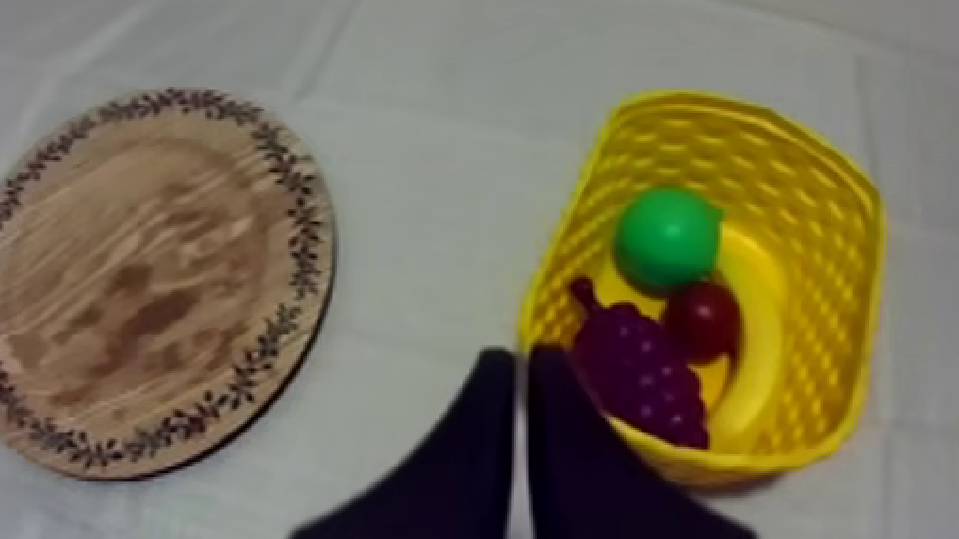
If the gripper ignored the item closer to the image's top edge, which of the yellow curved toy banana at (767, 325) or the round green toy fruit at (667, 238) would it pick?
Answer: the yellow curved toy banana
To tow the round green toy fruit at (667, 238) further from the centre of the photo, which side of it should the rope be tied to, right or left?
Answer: right
